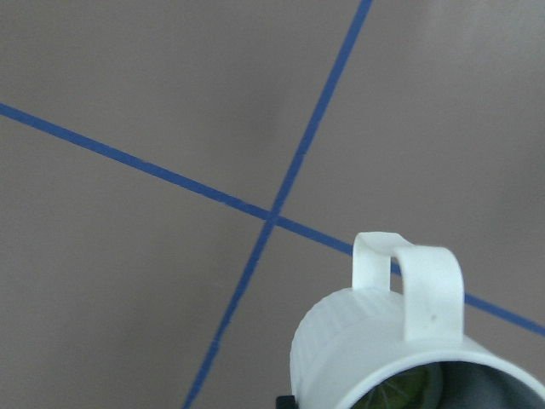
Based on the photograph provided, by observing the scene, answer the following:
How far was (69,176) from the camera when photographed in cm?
37.5

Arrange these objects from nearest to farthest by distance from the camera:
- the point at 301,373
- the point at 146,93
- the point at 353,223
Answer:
1. the point at 301,373
2. the point at 146,93
3. the point at 353,223

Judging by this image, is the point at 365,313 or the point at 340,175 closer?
the point at 365,313

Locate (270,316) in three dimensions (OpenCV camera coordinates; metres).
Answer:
(-0.003, 0.112, 0.403)

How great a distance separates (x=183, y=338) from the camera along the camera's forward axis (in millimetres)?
402

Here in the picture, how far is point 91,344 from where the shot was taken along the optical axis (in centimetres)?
39.9

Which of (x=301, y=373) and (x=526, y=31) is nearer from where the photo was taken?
(x=301, y=373)

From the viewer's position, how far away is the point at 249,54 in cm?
36.7

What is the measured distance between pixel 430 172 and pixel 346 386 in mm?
307

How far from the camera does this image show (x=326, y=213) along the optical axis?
391mm

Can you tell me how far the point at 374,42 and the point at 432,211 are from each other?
0.173 m

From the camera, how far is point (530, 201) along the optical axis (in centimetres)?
39.7

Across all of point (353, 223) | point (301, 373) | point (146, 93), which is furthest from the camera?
point (353, 223)

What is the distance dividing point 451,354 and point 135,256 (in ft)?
1.061

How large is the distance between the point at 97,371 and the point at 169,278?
124 mm

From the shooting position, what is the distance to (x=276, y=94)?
37.3 centimetres

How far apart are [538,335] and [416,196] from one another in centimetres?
20.4

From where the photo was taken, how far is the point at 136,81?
366 mm

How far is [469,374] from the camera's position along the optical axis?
6.57 inches

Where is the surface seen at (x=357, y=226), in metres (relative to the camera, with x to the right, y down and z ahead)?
(0.084, 0.019, 0.394)

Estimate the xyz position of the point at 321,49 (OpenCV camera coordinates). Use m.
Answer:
(0.045, -0.146, 0.368)

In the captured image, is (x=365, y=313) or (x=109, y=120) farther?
(x=109, y=120)

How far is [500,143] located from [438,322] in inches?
12.50
